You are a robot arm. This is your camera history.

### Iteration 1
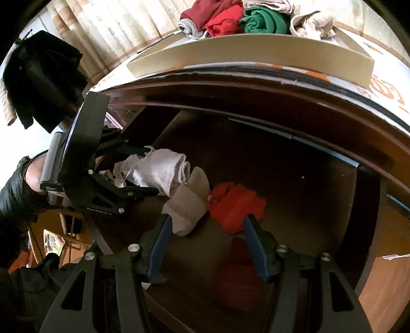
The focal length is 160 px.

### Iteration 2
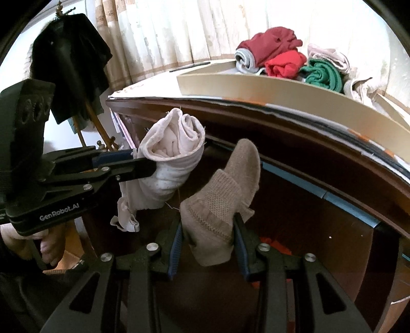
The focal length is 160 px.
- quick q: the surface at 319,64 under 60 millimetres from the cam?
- no
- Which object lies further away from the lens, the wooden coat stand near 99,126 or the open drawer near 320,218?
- the wooden coat stand
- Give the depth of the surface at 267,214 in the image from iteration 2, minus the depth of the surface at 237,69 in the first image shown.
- 110 millimetres
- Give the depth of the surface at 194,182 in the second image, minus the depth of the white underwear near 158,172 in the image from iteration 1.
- 77 millimetres
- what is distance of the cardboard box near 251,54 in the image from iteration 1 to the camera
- 100 millimetres
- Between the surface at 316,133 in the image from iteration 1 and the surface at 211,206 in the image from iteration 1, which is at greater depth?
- the surface at 211,206 in the image from iteration 1
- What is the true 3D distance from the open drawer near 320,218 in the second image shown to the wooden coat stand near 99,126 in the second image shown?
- 1536 millimetres
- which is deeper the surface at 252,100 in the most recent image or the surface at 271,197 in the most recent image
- the surface at 271,197 in the most recent image
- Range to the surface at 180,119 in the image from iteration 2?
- 140 millimetres
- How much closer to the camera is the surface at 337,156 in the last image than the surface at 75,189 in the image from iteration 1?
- 28 millimetres
